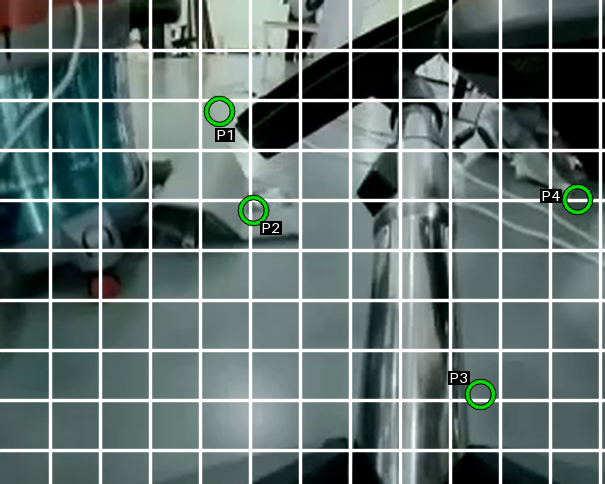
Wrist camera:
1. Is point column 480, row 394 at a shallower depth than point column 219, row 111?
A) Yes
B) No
A
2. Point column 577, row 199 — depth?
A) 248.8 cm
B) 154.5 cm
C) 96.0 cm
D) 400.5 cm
C
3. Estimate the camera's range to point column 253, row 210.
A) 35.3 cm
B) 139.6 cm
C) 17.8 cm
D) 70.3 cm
D
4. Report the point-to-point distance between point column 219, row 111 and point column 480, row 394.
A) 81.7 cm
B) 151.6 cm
B
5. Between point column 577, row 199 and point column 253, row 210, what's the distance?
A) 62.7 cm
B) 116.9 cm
B
